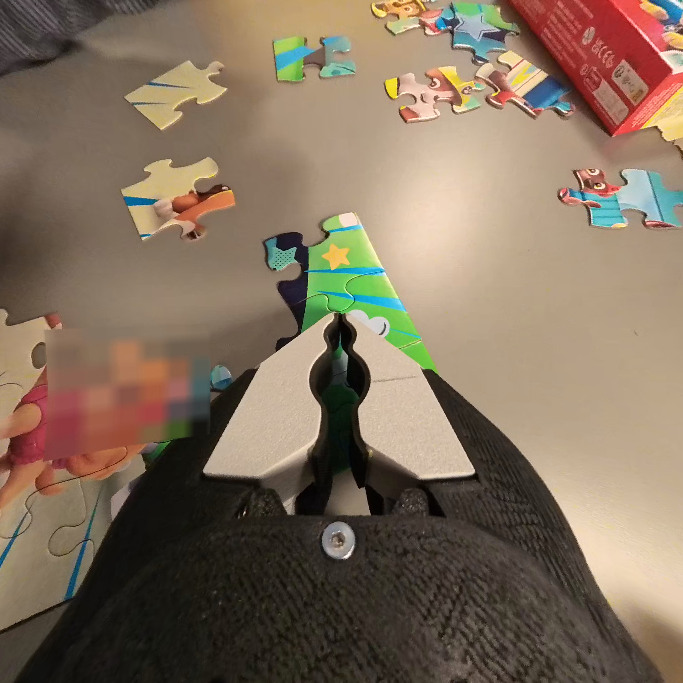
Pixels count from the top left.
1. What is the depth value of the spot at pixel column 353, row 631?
about 4.1 cm
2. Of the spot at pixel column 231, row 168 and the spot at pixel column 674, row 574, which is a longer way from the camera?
the spot at pixel column 231, row 168
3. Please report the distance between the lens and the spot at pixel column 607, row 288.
about 16.6 cm
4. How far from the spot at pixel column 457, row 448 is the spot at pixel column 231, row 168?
about 20.8 cm
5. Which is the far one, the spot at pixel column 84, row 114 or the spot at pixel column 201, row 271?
the spot at pixel column 84, row 114
